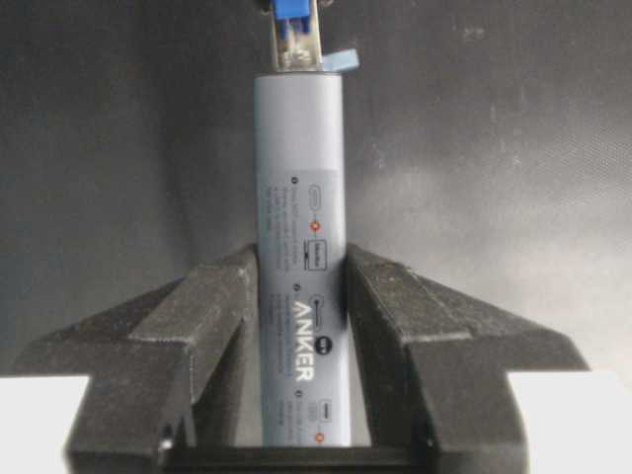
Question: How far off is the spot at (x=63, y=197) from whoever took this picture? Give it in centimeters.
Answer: Roughly 21 cm.

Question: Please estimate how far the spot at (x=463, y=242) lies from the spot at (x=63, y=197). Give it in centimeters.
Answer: Roughly 13 cm.

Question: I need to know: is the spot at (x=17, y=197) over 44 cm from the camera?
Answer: Nope.

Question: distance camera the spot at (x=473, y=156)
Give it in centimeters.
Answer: Roughly 21 cm.

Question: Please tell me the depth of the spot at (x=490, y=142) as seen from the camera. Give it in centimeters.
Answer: Roughly 20 cm.

